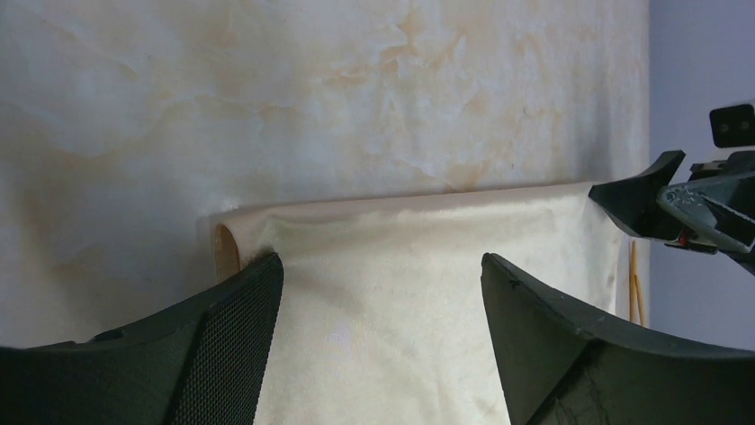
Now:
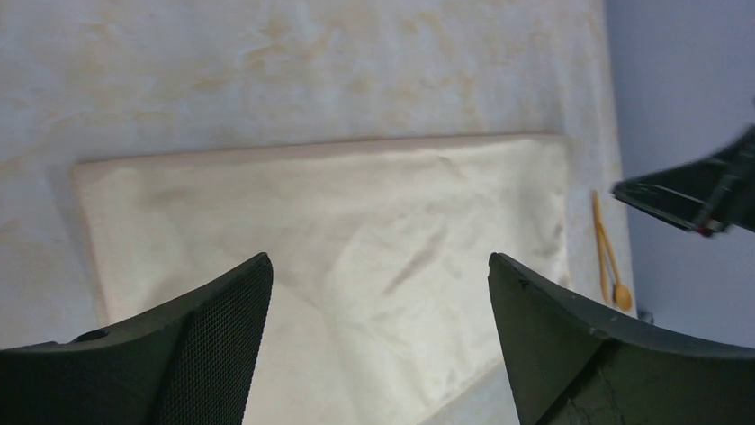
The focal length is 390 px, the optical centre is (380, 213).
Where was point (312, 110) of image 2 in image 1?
[441, 133]
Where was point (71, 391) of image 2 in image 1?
on the gripper
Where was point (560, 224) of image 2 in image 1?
[612, 274]
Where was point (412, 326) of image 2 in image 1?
[500, 391]
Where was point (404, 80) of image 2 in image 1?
[515, 109]
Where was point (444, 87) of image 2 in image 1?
[543, 121]
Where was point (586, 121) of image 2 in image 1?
[633, 168]
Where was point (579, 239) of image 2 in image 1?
[621, 290]
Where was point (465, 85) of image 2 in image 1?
[558, 121]
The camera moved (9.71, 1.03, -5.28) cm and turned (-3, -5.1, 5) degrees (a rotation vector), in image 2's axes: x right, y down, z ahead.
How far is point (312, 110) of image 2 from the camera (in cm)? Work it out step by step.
In image 1: (441, 133)
Lens distortion: small
With the camera's turn undone = (441, 133) rotated by (3, 5.1, -5) degrees = (470, 103)
Disparity in x = 470 - 312 = 158 px
Pixels from centre = 470 - 380 = 90 px
Depth = (focal length × move right - pixels from centre × move ahead) / disparity = (390 × 9.71 - 90 × (-5.28)) / 158 = (3786.9 - (-475.2)) / 158 = 4262.1 / 158 = 27.0 cm
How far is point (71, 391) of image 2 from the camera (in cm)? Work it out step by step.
In image 1: it moves with the camera, so can't triangulate
Estimated depth ≈ 5.4 cm
